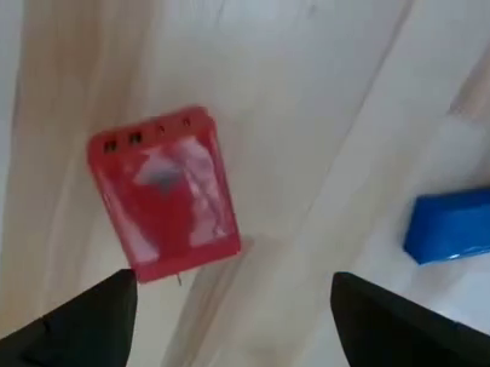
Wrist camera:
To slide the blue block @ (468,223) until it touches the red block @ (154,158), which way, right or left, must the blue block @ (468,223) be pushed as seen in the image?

Left.

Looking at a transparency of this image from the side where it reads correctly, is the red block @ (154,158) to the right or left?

Left.

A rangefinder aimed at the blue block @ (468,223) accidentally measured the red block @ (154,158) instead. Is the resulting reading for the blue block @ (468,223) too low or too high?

Too low.

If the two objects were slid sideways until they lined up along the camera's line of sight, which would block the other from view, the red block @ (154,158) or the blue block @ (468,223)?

The red block.

